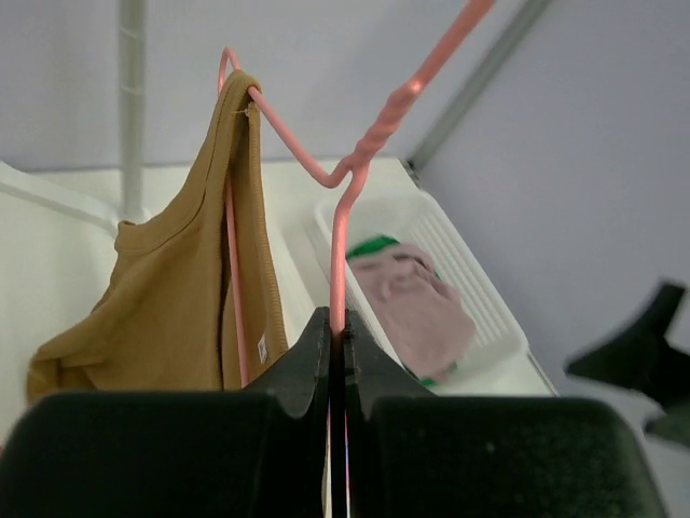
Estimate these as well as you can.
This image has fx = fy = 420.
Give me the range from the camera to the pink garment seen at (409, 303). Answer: roughly 0.589 m
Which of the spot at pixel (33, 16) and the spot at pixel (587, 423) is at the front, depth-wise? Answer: the spot at pixel (587, 423)
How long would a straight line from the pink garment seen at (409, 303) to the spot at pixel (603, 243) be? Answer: roughly 0.415 m
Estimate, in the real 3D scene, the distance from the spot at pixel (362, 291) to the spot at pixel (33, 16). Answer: roughly 0.487 m
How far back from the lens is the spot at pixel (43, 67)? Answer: roughly 0.490 m
